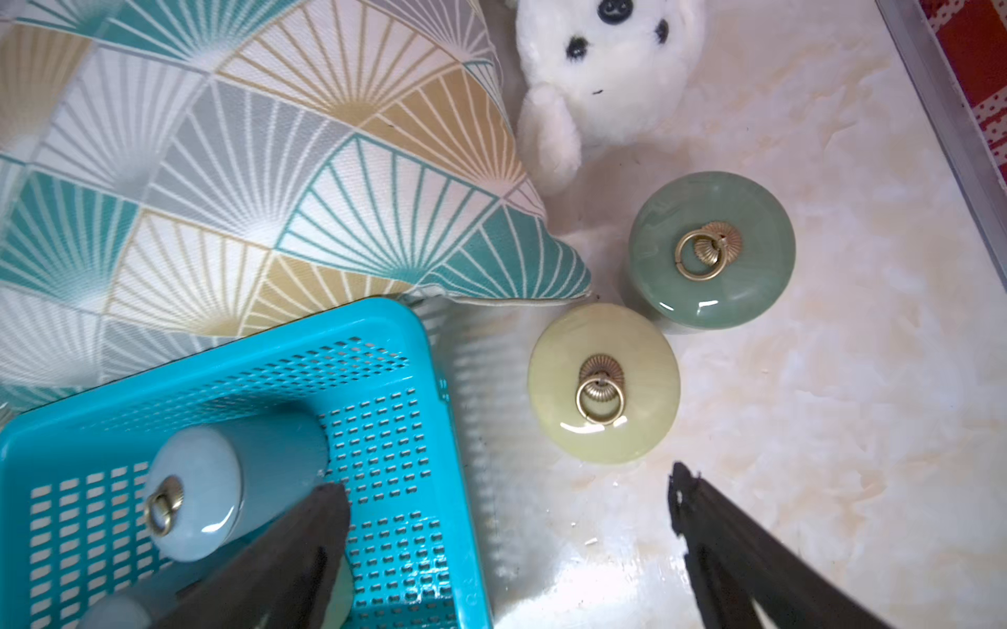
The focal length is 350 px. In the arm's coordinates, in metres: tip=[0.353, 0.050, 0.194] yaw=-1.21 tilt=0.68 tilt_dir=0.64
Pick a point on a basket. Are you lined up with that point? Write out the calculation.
Basket: pixel (344, 363)
Going straight down, the gripper lands at: (548, 446)
Gap right in the picture ≈ -0.148 m
Gap up in the picture ≈ 0.045 m
Picture right, in the arm's axes = (cos(yaw), sin(yaw)) = (cos(-1.21), sin(-1.21)) = (0.353, -0.936)
Picture up, in the arm's axes = (-sin(yaw), cos(yaw)) = (0.936, 0.353)
Move = gap right * picture right + gap up * picture up = -0.148 * (0.353, -0.936) + 0.045 * (0.936, 0.353) = (-0.010, 0.154) m
New position = tip + move = (0.353, 0.050) + (-0.010, 0.154) = (0.343, 0.204) m
Length of the move = sqrt((-0.010)^2 + 0.154^2) = 0.154 m
Lined up (within 0.02 m)? 0.154 >= 0.02, so no
